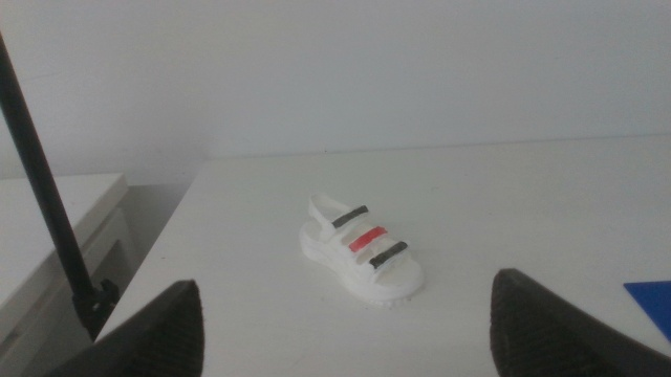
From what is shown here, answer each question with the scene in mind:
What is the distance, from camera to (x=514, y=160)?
601 mm

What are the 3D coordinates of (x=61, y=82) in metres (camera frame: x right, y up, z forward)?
(-0.364, 0.142, 0.622)

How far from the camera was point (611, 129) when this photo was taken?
642mm

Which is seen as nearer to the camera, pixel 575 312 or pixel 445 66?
pixel 575 312

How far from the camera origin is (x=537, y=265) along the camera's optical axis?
402mm

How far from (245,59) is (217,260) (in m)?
0.282

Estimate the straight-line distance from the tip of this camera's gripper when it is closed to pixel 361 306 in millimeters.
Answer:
259

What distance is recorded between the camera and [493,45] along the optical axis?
59.5 centimetres

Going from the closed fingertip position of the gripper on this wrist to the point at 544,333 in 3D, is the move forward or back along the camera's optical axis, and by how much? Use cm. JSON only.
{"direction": "back", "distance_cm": 2.8}

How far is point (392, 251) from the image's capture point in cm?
37.0

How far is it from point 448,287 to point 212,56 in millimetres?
414

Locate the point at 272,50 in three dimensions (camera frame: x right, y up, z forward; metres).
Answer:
(-0.086, 0.177, 0.599)

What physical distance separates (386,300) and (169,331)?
0.928ft

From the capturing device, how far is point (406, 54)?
0.600 m

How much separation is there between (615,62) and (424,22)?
25.0 centimetres

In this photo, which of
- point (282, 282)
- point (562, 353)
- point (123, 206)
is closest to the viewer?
point (562, 353)

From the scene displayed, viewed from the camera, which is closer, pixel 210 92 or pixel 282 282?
pixel 282 282

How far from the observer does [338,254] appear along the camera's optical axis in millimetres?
390

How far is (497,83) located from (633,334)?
1.237ft

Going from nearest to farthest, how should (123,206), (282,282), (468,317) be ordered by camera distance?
(468,317) < (282,282) < (123,206)

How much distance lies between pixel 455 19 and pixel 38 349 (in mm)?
565

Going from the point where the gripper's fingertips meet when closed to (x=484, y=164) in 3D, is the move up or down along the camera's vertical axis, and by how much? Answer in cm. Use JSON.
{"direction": "up", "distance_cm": 6.1}

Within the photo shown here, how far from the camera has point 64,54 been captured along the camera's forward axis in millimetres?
605

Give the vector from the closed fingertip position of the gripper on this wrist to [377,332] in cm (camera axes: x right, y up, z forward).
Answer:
(2.3, -7.4, 22.5)

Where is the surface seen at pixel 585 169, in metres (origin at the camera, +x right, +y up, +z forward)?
(0.290, 0.026, 0.565)

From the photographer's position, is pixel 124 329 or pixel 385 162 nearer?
pixel 124 329

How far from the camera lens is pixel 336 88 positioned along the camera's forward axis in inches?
24.42
